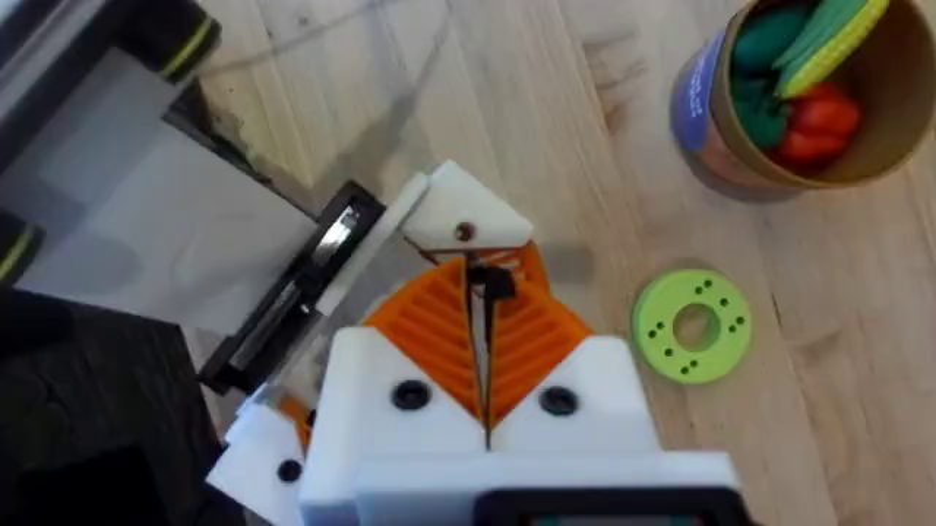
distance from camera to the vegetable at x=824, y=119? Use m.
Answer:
0.359
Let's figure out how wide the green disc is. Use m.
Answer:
0.091
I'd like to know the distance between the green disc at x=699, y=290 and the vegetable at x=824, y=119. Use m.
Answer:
0.143
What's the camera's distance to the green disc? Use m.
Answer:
0.410
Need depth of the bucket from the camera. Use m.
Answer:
0.361
